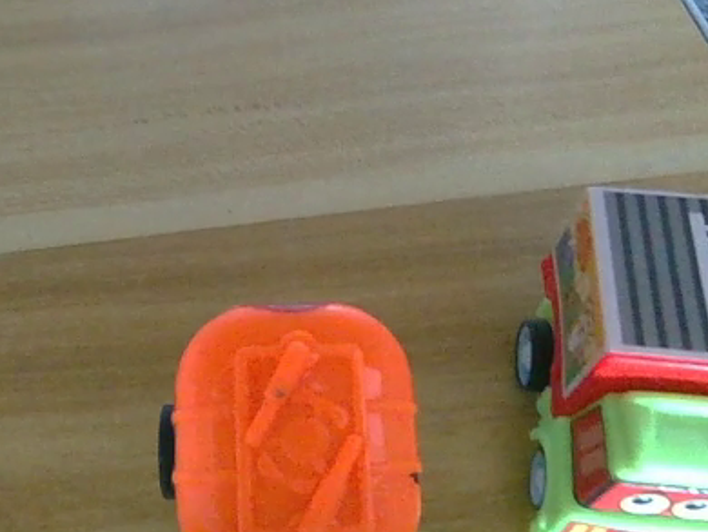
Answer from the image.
Operator: Let me check the distance from point (338,169) to the grey truck at (667,324). I need it in inches. Format: JSON
Robot: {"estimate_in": 3.2}
Operator: Is the grey truck at (667,324) further away from the camera than the shelf at (59,142)? Format: JSON
Robot: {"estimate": false}
Operator: Estimate how far from the lens point (6,37) is. I need it in inches. Format: JSON
Robot: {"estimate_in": 7.1}
Operator: Please report the distance between the lens and point (407,122). I need it in inches. Format: JSON
Robot: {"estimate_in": 6.7}
Operator: What depth does the camera see point (338,169) at? I need it in inches. Format: JSON
Robot: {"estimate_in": 6.3}
